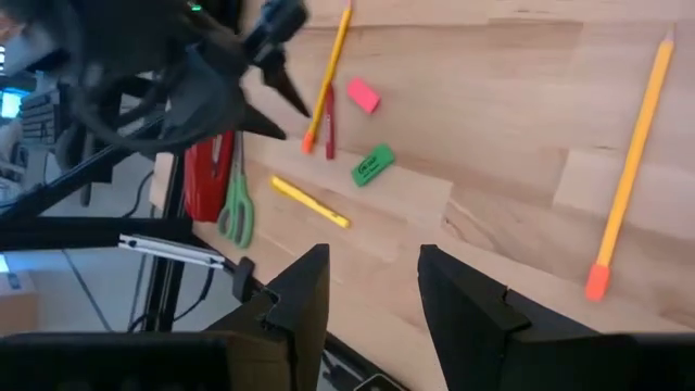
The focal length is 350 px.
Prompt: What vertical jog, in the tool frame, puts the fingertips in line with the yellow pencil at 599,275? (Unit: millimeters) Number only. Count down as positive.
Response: +76

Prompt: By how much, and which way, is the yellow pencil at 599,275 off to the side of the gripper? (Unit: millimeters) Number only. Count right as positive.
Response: +163

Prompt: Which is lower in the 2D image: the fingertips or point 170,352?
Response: point 170,352

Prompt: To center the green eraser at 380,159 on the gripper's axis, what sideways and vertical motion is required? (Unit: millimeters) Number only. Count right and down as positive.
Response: (+26, +33)

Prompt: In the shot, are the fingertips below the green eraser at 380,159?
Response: yes

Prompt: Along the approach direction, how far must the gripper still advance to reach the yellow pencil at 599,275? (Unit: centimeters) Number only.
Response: 10.8

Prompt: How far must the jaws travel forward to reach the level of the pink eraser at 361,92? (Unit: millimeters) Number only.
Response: 298

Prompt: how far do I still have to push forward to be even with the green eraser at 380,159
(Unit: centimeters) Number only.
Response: 25.3

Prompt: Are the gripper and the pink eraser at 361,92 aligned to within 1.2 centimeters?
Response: no

